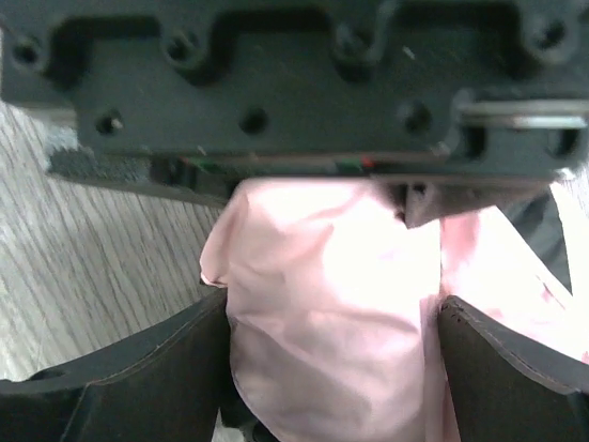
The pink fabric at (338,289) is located 0.044 meters from the end effector's fingertips.
